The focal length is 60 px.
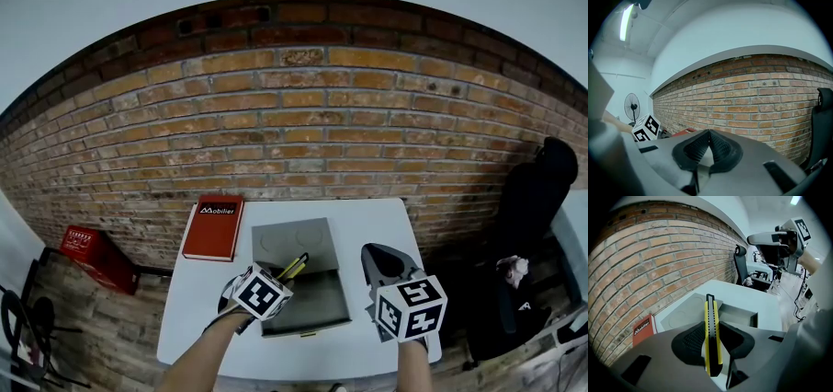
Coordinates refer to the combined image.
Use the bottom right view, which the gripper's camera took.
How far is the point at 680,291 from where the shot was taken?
37.3 cm

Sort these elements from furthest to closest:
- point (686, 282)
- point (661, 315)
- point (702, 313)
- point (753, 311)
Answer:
point (686, 282)
point (661, 315)
point (753, 311)
point (702, 313)

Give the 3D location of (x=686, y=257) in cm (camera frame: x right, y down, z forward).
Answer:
(-16.1, -24.6, 33.0)

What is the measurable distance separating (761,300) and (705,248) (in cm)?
56.7

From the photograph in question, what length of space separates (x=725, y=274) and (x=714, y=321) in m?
0.84

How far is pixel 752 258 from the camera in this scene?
2.03 meters

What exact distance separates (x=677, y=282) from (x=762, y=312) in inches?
19.94

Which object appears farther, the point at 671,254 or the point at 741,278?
the point at 741,278

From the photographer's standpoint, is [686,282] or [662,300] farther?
[686,282]

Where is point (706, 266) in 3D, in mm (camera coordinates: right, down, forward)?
(-37, -250, 496)

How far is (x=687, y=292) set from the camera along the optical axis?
419 mm

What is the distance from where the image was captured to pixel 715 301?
11.6 centimetres

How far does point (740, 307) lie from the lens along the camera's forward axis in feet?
0.88

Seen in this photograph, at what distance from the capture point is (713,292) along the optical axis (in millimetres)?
395

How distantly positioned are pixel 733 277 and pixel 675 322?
1232 mm

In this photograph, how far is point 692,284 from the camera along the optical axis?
1.434 feet

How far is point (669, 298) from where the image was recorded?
328mm
